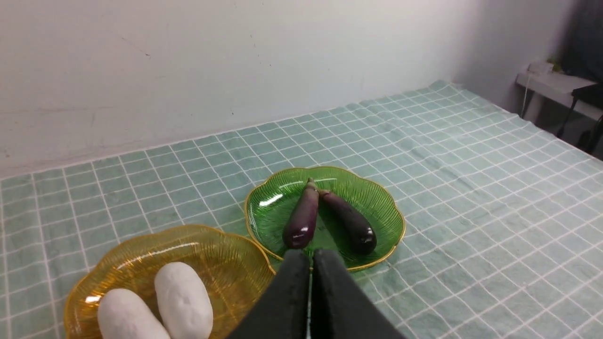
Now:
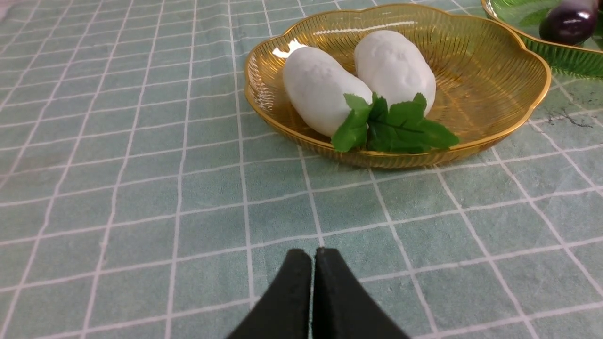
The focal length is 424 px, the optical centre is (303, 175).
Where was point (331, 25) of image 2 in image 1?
[135, 252]
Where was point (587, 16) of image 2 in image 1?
[307, 228]
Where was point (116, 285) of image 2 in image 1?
out of view
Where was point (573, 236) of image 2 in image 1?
out of view
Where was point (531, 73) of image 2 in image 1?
hidden
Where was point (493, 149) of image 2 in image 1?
out of view
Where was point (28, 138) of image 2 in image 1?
out of view
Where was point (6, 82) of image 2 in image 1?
out of view
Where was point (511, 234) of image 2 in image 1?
out of view
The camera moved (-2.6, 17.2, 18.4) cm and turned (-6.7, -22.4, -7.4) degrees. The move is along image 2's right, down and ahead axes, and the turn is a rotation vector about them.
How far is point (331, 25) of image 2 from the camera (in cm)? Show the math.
Same point in image 1: (135, 252)
Lens distortion: small
Corrected for the turn = (135, 252) rotated by (6.7, 22.4, 7.4) degrees = (305, 187)
Shift in y = 187 - 25 = 162 px
Pixels from centre = 187 - 175 = 12 px
Depth = (focal length * move down - pixels from centre * move ahead) / shift = (424 * 17.2 - 12 * 18.4) / 162 = (7292.8 - 220.8) / 162 = 7072 / 162 = 43.7 cm
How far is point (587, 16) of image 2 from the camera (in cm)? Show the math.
Same point in image 1: (307, 228)
Lens distortion: small
Corrected for the turn = (307, 228) rotated by (6.7, 22.4, 7.4) degrees = (477, 191)
Shift in y = 191 - 16 = 175 px
Pixels from centre = 191 - 175 = 16 px
Depth = (focal length * move down - pixels from centre * move ahead) / shift = (424 * 17.2 - 16 * 18.4) / 175 = (7292.8 - 294.4) / 175 = 6998.4 / 175 = 40.0 cm
